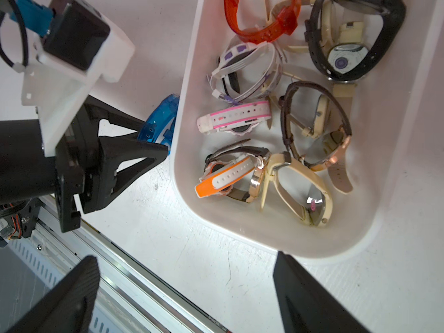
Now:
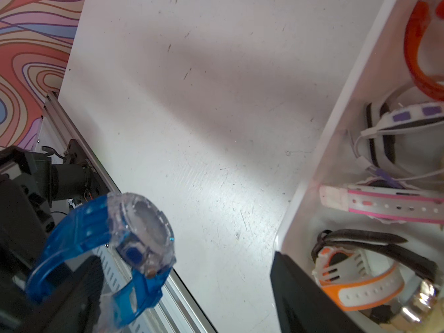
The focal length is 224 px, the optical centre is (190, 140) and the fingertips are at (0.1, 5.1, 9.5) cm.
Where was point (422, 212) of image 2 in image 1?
[249, 113]
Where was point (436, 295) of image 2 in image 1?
[264, 164]
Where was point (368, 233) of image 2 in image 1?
[231, 144]
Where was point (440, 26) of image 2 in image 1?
out of view
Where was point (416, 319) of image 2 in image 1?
[258, 183]
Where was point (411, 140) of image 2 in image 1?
[246, 76]
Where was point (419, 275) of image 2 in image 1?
[256, 155]
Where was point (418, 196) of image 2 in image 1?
[246, 104]
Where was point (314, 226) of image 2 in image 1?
[204, 155]
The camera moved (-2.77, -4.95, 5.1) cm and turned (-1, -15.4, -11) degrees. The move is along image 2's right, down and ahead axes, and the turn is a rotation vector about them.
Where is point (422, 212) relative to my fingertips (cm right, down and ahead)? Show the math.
Same point in image 1: (249, 113)
Lens distortion: small
With the camera's turn undone = (249, 113) rotated by (1, 15.4, 11) degrees = (325, 125)
Shift in x = 325 − 422 = -97 px
Pixels from centre = 325 − 190 = 135 px
Depth = (focal length × move right − pixels from centre × move ahead) / shift = (224 × (-2.77) − 135 × 5.1) / (-97) = (-620.48 − 688.5) / (-97) = -1308.98 / (-97) = 13.5 cm
Right of the camera ≈ 14.1 cm
Down from the camera ≈ 4.1 cm
From the fingertips = (right, down, depth) − fingertips = (14.1, 4.1, 13.5) − (0.1, 5.1, 9.5) = (14.0, -1.0, 4.0) cm
Between the fingers? no
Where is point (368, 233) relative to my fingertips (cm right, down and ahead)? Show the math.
Same point in image 1: (231, 144)
Lens distortion: small, but non-square pixels can throw off triangulation
Estimated depth ≈ 16.2 cm
Right of the camera ≈ 12.9 cm
Down from the camera ≈ 6.3 cm
From the fingertips = (right, down, depth) − fingertips = (12.9, 6.3, 16.2) − (0.1, 5.1, 9.5) = (12.8, 1.2, 6.7) cm
Between the fingers? no
